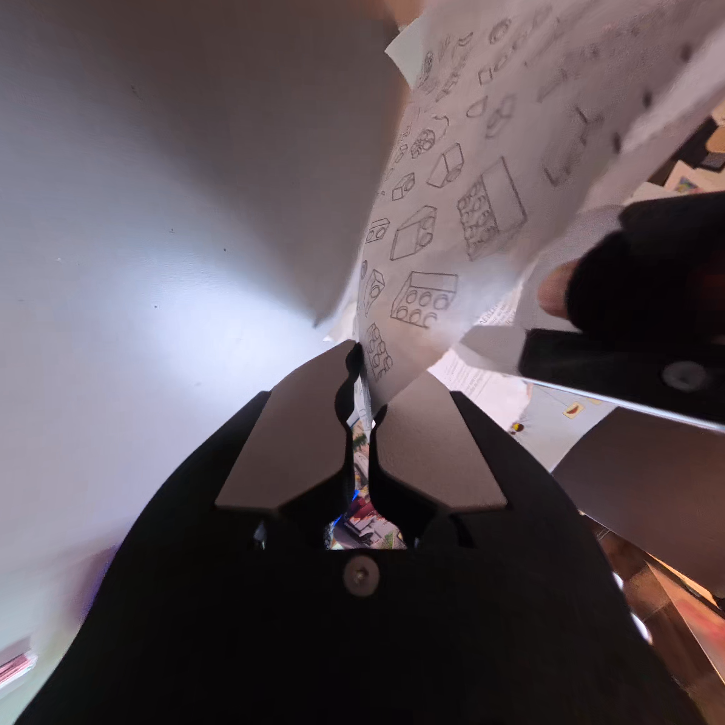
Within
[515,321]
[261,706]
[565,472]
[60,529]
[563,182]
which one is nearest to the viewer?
[261,706]

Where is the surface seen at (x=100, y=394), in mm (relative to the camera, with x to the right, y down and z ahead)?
(-150, 19, 174)

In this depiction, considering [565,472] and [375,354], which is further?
[565,472]

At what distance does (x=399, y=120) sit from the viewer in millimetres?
222

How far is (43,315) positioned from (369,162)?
21.3cm

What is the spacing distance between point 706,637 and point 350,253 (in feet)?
9.11

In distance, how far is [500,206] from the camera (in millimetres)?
75

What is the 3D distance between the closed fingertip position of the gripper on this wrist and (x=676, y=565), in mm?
576

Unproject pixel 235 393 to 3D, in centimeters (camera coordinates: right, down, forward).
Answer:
(-11.2, 2.7, 27.0)

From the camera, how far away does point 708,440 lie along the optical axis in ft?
1.20

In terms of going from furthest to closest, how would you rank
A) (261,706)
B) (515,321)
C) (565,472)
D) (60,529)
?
(565,472)
(60,529)
(515,321)
(261,706)

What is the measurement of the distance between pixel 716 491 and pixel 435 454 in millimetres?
542

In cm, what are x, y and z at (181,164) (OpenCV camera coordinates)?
(-8.3, -9.0, 13.9)

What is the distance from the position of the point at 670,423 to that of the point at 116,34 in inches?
21.70

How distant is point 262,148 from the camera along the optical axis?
0.528 feet

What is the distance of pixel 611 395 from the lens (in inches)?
2.61

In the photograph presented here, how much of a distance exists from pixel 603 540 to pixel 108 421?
196.70 inches

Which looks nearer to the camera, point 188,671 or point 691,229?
point 188,671

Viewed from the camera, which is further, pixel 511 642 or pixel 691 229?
pixel 691 229

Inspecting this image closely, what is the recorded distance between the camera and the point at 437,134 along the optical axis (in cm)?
10.1

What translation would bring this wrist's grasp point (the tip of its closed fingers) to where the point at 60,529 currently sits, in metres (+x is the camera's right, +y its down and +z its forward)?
(-0.210, 0.124, 0.067)

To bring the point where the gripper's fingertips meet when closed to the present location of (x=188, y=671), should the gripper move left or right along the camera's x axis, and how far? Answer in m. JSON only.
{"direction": "left", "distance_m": 0.023}

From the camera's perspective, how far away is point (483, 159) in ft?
0.27

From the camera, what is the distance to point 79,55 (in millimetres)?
100

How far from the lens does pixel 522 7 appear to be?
3.30 inches

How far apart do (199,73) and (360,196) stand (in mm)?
133

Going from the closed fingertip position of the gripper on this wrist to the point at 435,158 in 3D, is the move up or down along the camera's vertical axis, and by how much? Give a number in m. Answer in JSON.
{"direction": "up", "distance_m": 0.058}
